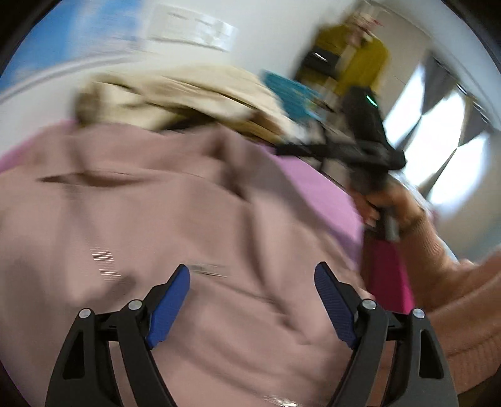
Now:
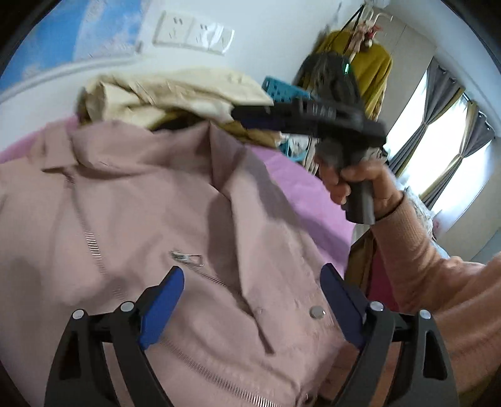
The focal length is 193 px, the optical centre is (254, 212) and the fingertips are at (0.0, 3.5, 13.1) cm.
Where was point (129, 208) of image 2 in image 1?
[139, 215]
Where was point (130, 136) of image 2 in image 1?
[137, 141]
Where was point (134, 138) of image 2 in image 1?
[141, 144]
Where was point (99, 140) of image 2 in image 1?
[103, 146]
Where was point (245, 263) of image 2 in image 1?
[268, 269]
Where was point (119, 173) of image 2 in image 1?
[126, 180]
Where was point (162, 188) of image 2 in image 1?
[174, 193]
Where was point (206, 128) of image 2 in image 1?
[220, 134]
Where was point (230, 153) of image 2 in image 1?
[249, 159]
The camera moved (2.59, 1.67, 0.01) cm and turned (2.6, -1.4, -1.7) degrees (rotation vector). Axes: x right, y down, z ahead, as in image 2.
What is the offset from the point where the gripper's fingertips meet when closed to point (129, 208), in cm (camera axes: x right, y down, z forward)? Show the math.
In image 1: (139, 215)
Lens distortion: too large to triangulate
Depth ≈ 16.5 cm
Right of the camera ≈ -12.5 cm
Down from the camera ≈ -0.4 cm
From the fingertips = (right, down, depth) − fingertips = (-12.5, -0.4, 16.5) − (0.0, 3.5, 13.1) = (-12.5, -3.9, 3.4) cm
Between the fingers? no
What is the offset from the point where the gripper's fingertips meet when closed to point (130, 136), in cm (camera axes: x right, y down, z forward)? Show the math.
In image 1: (137, 141)
Lens distortion: too large to triangulate
Depth ≈ 19.8 cm
Right of the camera ≈ -16.1 cm
Down from the camera ≈ -9.9 cm
From the fingertips = (right, down, depth) − fingertips = (-16.1, -9.9, 19.8) − (0.0, 3.5, 13.1) = (-16.1, -13.4, 6.7) cm
Between the fingers? no
